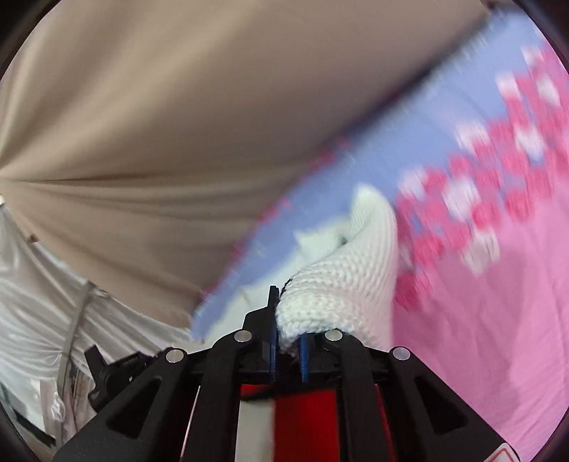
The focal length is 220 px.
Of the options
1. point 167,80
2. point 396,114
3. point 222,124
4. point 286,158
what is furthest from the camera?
point 286,158

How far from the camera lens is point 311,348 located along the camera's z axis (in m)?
0.074

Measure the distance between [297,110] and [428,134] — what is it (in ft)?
0.688

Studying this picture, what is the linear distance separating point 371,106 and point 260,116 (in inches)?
7.62

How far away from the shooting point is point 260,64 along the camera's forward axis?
0.728ft

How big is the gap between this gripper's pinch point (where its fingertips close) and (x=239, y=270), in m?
0.444

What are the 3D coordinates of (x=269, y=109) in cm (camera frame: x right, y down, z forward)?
(-2.4, -20.3, 30.5)

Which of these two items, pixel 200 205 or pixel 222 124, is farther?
pixel 200 205

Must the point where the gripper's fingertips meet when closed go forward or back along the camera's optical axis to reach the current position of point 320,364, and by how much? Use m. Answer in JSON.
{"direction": "back", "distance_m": 0.062}

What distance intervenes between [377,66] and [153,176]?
475 mm

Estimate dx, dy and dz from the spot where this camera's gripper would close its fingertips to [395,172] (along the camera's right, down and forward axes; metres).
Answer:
(0.131, -0.113, 0.099)

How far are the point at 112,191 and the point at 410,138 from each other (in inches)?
23.72

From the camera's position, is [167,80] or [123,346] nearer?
[167,80]

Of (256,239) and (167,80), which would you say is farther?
(256,239)

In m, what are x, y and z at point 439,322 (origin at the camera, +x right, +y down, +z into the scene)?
(0.118, 0.064, 0.127)

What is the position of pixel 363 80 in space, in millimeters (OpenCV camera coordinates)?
(124, -247, 262)

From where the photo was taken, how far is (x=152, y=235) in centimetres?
53.8

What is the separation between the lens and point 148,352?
1.844ft

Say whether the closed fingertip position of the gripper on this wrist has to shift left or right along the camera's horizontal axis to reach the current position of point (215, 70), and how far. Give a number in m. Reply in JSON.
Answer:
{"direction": "left", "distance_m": 0.093}

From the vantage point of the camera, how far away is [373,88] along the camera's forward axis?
277mm

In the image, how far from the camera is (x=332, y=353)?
0.071m

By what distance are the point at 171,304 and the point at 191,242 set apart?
10.82 inches

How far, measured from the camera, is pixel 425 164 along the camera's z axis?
0.192m

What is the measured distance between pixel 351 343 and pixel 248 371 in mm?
38

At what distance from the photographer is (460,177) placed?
14.9 centimetres

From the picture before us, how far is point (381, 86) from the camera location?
0.271 meters

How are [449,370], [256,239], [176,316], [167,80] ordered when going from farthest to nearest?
1. [176,316]
2. [256,239]
3. [167,80]
4. [449,370]
